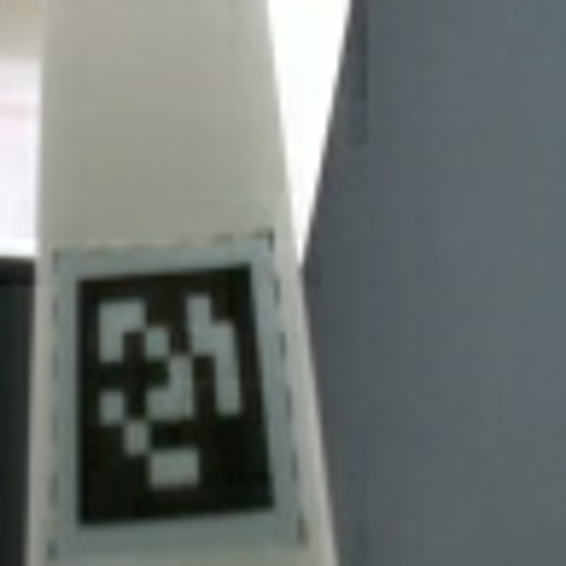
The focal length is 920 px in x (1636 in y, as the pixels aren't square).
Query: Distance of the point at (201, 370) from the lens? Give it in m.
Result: 0.092 m
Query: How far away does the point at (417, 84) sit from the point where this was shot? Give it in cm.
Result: 22.7 cm
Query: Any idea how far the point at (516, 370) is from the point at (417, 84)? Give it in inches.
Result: 2.6 in
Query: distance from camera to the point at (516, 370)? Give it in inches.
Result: 10.6 in
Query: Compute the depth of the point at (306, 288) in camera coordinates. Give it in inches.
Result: 9.6 in
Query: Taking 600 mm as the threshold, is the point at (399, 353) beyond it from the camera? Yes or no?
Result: No
